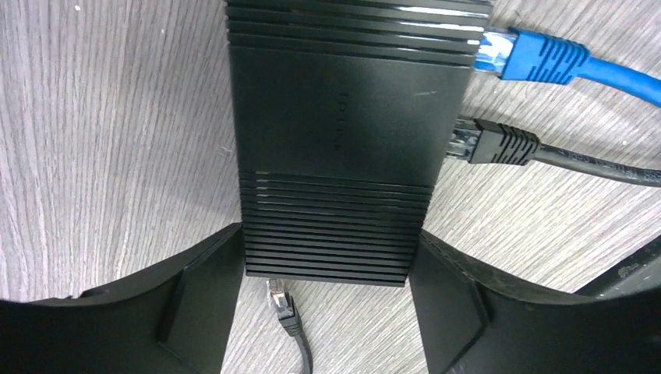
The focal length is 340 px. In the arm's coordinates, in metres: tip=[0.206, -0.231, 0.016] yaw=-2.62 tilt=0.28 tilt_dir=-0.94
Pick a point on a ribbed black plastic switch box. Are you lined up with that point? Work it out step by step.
Ribbed black plastic switch box: at (351, 68)
Where the gripper would land: (323, 229)
Gap right in the picture ≈ 0.010 m
Gap up in the picture ≈ 0.075 m
Picture right, in the arm's axes = (cos(yaw), sin(yaw)) = (cos(-2.62), sin(-2.62)) = (-0.867, -0.498)
Picture up, in the arm's axes = (-sin(yaw), cos(yaw)) = (0.498, -0.867)
Move = gap right × picture right + gap up × picture up = 0.010 × (-0.867, -0.498) + 0.075 × (0.498, -0.867) = (0.029, -0.070) m
Goal = tip + move = (0.206, -0.231) + (0.029, -0.070) = (0.235, -0.301) m
Distance to move = √(0.029² + (-0.070)²) = 0.076 m
Lined up (within 0.02 m)? 0.076 ≥ 0.02, so no
